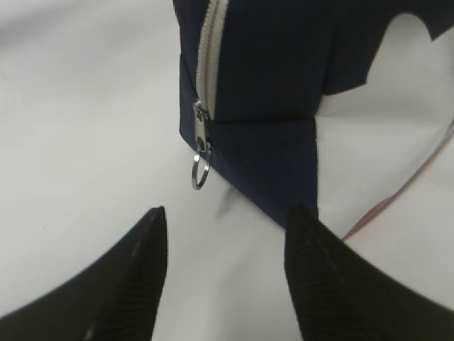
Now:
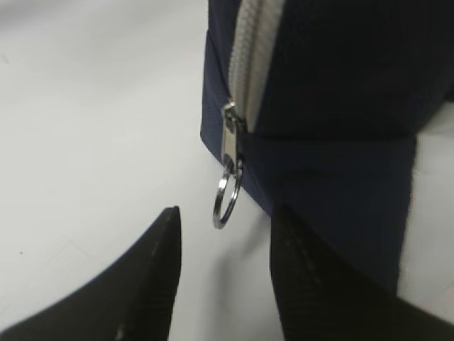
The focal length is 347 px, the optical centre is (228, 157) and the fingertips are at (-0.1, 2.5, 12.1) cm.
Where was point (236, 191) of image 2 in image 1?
[208, 166]
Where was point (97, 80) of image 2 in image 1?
[91, 87]
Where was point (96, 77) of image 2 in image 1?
[89, 84]
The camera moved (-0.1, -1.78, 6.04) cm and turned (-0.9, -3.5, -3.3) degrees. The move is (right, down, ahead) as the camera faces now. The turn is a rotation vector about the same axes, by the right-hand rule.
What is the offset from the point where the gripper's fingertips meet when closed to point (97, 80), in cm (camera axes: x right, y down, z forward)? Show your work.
Match in image 1: (91, 87)
Lens distortion: small
With the camera's turn undone = (91, 87) rotated by (0.9, 3.5, 3.3) degrees = (119, 76)
Shift in x = 119 - 97 = 22 px
Pixels from centre = 119 - 228 = -109 px
Depth = (focal length * move right - pixels from centre * move ahead) / shift = (347 * (-0.1) - (-109) * 6.04) / 22 = (-34.7 - (-658.36)) / 22 = 623.66 / 22 = 28.3 cm
Right of the camera = (x - centre x) * depth / focal length = (97 - 228) * 28.3 / 347 = -10.7 cm
Down from the camera = (y - centre y) * depth / focal length = (80 - 157) * 28.3 / 347 = -6.3 cm
From the fingertips = (right, down, depth) - fingertips = (-10.7, -6.3, 28.3) - (-0.1, 2.5, 12.1) = (-10.6, -8.8, 16.2) cm
Between the fingers? no
